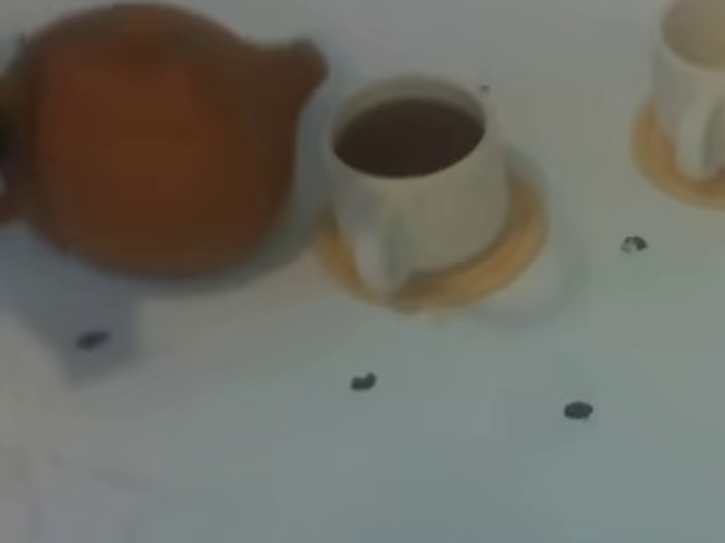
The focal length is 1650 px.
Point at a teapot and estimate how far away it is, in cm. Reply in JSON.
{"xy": [141, 130], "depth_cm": 47.5}
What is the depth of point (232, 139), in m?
0.487
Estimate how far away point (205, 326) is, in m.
0.520
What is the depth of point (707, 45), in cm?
54.4
